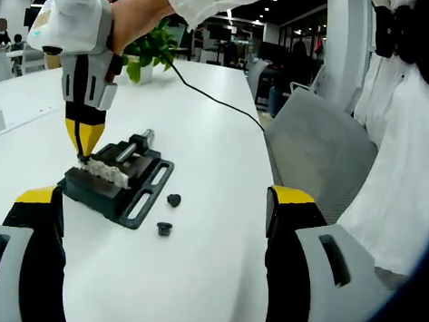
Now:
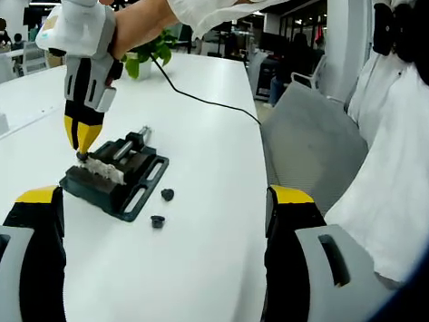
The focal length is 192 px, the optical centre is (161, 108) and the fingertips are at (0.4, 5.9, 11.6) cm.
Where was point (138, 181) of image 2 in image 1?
[142, 186]
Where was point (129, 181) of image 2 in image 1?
[133, 186]
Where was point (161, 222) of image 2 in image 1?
[168, 230]
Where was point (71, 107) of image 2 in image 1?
[71, 108]
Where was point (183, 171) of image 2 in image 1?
[189, 176]
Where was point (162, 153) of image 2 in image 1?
[167, 157]
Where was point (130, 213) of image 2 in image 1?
[134, 219]
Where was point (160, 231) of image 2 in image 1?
[167, 239]
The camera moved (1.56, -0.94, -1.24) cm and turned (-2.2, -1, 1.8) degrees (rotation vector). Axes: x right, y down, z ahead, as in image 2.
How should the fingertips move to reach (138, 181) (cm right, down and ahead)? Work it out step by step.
In image 1: (142, 186)
Lens distortion: small
Corrected for the turn = (142, 186) rotated by (2.2, 1, -1.8) degrees = (148, 178)
Shift in x = 148 − 138 = 10 px
Pixels from centre = 148 − 161 = -13 px
Depth = (focal length × move right − pixels from centre × move ahead) / shift = (192 × 1.56 − (-13) × (-1.24)) / 10 = (299.52 − 16.12) / 10 = 283.4 / 10 = 28.3 cm
Right of the camera ≈ -3.7 cm
Down from the camera ≈ 11.6 cm
Offset = (right, down, depth) − fingertips = (-3.7, 11.6, 28.3) − (0.4, 5.9, 11.6) = (-4.1, 5.7, 16.7) cm
Between the fingers? no
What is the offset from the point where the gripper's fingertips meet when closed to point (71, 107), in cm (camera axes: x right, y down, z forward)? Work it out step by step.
In image 1: (71, 108)
Lens distortion: small
Corrected for the turn = (71, 108) rotated by (2.2, 1, -1.8) degrees = (75, 103)
Shift in x = 75 − 71 = 4 px, too small to triangulate
Depth by eye ≈ 23.5 cm
Right of the camera ≈ -12.0 cm
Down from the camera ≈ -0.1 cm
Offset = (right, down, depth) − fingertips = (-12.0, -0.1, 23.5) − (0.4, 5.9, 11.6) = (-12.4, -6.0, 11.9) cm
Between the fingers? no
